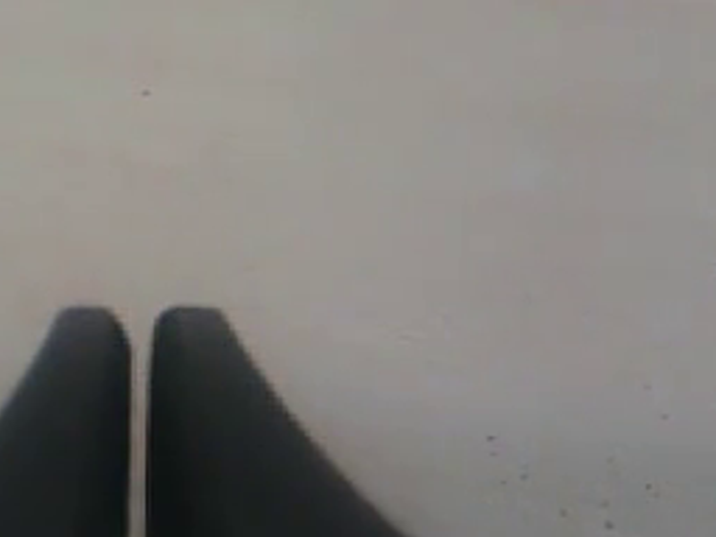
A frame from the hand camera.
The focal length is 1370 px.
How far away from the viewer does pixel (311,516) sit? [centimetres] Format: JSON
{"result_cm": 8.4}
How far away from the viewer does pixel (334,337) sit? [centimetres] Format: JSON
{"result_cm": 41.7}
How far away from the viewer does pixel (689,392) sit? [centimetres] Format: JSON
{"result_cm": 43.8}
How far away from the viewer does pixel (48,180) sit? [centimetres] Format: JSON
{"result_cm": 44.0}
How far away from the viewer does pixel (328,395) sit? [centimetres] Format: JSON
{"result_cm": 39.6}
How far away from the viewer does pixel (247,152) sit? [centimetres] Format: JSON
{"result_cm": 47.9}
